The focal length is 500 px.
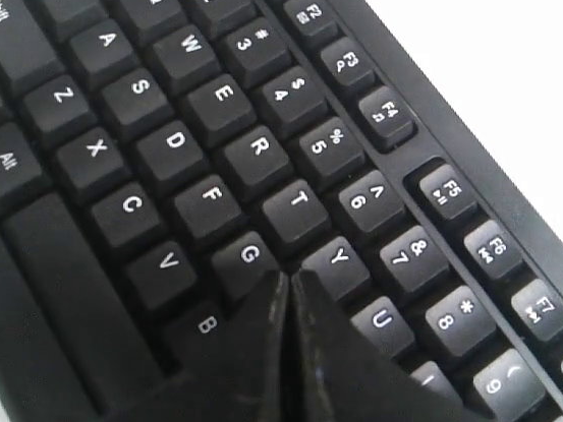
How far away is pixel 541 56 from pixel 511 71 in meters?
0.013

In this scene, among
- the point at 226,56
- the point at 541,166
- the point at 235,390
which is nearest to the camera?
the point at 235,390

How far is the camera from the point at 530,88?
17.3 centimetres

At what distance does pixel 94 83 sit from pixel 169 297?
2.53 inches

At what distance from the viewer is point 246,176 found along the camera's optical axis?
136 mm

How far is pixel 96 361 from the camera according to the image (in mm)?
126

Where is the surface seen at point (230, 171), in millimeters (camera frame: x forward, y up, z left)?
(137, 11, 14)

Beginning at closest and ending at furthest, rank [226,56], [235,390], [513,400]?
[235,390] → [513,400] → [226,56]

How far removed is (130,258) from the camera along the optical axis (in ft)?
0.433

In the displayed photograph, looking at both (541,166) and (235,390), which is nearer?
(235,390)

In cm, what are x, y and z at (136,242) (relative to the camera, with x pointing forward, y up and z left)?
(13.2, -0.8, 3.8)

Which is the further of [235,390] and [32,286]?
[32,286]

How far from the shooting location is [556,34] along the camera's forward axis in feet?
0.588

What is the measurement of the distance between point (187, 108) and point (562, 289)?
0.112 metres

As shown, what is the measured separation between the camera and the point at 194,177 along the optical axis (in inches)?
5.41

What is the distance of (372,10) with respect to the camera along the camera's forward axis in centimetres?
15.2

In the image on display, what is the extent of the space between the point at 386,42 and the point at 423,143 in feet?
0.110

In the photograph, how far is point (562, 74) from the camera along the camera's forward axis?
176 millimetres

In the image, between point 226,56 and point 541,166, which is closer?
point 226,56

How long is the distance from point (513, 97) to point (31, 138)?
15.3 cm

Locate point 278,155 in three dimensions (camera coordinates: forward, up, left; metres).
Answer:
(0.138, 0.015, 0.001)

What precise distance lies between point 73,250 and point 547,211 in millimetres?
143

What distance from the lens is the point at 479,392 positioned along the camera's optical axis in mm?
124
